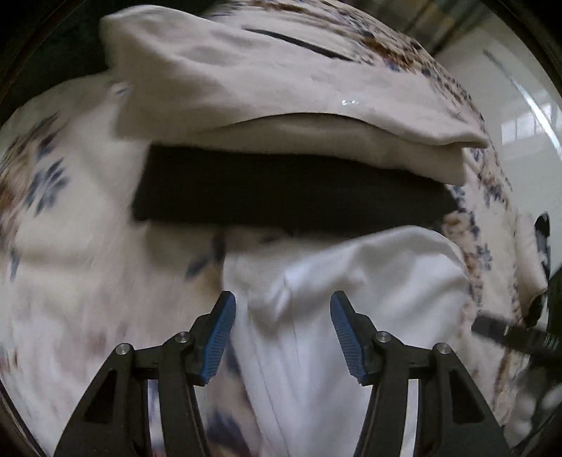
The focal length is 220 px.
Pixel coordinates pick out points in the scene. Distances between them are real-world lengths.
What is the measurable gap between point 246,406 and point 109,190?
0.266m

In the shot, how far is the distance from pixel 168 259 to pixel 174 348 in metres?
0.093

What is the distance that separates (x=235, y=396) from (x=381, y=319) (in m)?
0.125

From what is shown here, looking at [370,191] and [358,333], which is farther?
[370,191]

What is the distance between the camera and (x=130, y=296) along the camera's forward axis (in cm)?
12.8

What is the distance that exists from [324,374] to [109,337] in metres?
0.163

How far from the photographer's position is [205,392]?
121mm

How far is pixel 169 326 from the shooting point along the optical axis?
13.0 centimetres

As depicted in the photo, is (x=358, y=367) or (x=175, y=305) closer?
(x=358, y=367)

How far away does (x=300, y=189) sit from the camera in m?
0.152

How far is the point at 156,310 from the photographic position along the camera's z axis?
0.130 m

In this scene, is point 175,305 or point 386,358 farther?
point 175,305

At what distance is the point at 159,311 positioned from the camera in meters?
0.130

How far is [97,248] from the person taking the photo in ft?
0.483

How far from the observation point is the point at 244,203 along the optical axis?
0.149 metres

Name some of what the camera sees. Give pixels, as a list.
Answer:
- white garment (351, 281)

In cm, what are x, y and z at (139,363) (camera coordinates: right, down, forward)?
(-5.7, 5.0, 6.0)

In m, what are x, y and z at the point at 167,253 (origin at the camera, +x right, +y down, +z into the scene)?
(-0.087, 0.012, 0.147)
